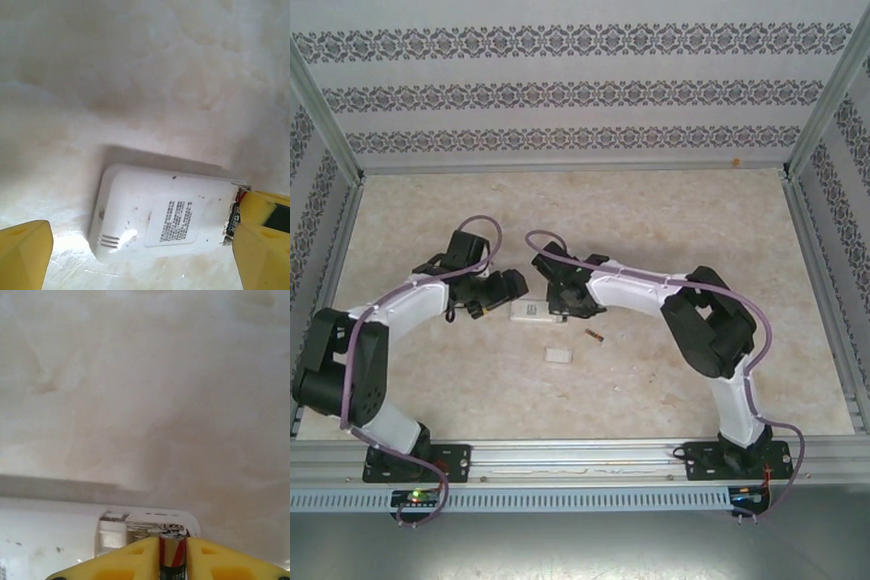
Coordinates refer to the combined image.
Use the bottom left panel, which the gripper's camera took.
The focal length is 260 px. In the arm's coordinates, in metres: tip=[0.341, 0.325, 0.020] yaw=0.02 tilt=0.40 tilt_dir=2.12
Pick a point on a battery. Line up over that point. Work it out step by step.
Battery: pixel (173, 555)
Spot straight below the gripper: (174, 549)
Offset right in the picture: about 0.000 m
Offset up in the picture: about 0.000 m
Picture right, in the arm's axes = (cos(yaw), sin(yaw)) = (cos(0.02), sin(0.02)) = (1.000, 0.020)
Picture up, in the arm's axes = (-sin(yaw), cos(yaw)) = (-0.020, 1.000)
Move = offset right * picture right + offset up * picture up = 0.000 * (1.000, 0.020) + 0.000 * (-0.020, 1.000) = (0.000, 0.000) m
Goal = tip + move = (0.341, 0.325) + (0.000, 0.000) = (0.341, 0.325) m
Distance to move = sqrt(0.000^2 + 0.000^2) = 0.000 m
Lined up to begin with (within 0.02 m)? 0.000 < 0.02, so yes
